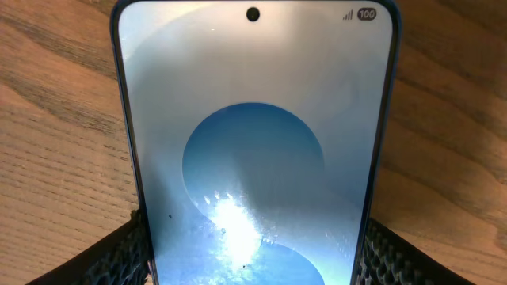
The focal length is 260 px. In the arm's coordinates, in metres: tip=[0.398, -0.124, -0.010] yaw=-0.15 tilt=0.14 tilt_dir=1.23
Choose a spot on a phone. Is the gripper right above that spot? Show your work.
Phone: at (256, 77)
Going straight down, the gripper lands at: (253, 233)
Gap right in the picture ≈ 0.001 m
Gap up in the picture ≈ 0.057 m
Picture right, in the arm's axes = (cos(yaw), sin(yaw)) = (cos(-0.15), sin(-0.15)) = (0.989, -0.149)
Picture up, in the arm's axes = (-sin(yaw), cos(yaw)) = (0.149, 0.989)
Move = gap right * picture right + gap up * picture up = 0.001 * (0.989, -0.149) + 0.057 * (0.149, 0.989) = (0.009, 0.056) m
New position = tip + move = (0.398, -0.124) + (0.009, 0.056) = (0.407, -0.068) m
Distance to move = sqrt(0.009^2 + 0.056^2) = 0.057 m
Lined up (within 0.02 m)? 0.057 >= 0.02, so no
